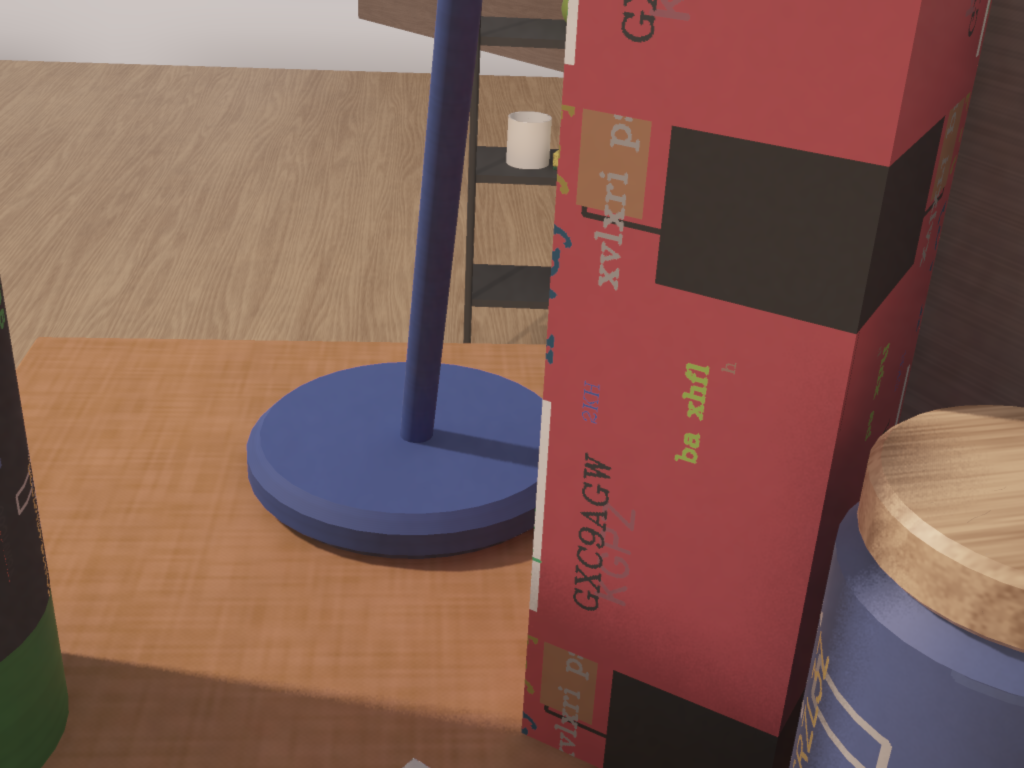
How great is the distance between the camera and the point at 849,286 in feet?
0.767

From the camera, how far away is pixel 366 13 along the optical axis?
5.439 meters

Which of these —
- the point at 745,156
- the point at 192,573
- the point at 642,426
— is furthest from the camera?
the point at 192,573

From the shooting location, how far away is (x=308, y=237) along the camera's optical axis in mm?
3018

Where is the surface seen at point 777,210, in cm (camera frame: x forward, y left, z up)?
(23.5, -5.2, 3.4)

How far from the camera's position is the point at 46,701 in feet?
1.019

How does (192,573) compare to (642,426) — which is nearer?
(642,426)

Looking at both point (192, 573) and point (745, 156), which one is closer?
point (745, 156)

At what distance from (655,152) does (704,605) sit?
0.107 m

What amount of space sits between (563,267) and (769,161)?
0.053 metres

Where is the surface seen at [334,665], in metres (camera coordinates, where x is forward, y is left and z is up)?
(0.352, 0.052, -0.082)

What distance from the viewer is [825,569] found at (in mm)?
280

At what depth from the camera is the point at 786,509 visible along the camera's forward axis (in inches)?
10.25

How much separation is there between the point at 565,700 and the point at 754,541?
0.261 feet

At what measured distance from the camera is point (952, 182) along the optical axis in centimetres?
29.1

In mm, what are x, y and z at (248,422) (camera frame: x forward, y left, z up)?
(476, 104, -15)

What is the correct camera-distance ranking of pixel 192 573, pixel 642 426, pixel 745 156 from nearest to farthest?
pixel 745 156 < pixel 642 426 < pixel 192 573

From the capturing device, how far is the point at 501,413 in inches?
17.89

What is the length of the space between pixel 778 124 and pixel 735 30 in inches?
0.76

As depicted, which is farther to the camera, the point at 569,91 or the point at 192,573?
the point at 192,573

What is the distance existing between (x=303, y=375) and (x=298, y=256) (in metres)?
2.446

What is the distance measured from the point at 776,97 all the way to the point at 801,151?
0.44 inches

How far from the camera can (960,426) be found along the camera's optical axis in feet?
0.771
